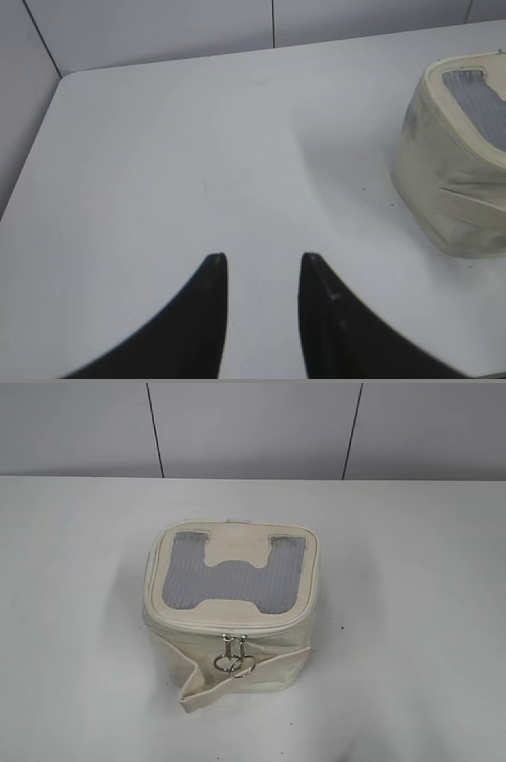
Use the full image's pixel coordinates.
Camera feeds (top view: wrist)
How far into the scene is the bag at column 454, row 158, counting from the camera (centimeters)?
Roughly 32.7 cm from the viewpoint.
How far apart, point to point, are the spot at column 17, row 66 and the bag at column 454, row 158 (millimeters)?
Straight line: 607 mm.
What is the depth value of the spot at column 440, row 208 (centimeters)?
Close to 37.0 cm.
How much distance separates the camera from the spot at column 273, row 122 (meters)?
0.565 m.
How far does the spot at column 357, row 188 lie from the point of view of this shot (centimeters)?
Maybe 46.7 cm.
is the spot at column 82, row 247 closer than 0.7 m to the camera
Yes.
